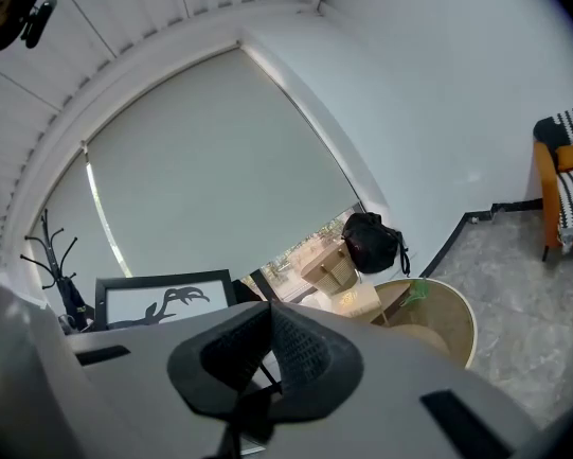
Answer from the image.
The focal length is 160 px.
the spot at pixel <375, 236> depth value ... 84.0 centimetres
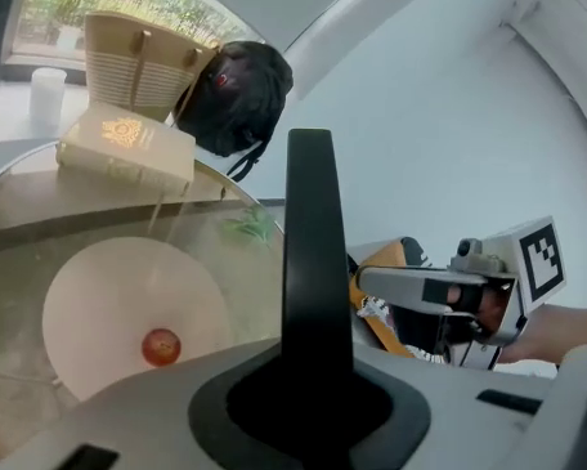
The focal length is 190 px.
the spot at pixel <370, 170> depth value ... 162.3 centimetres
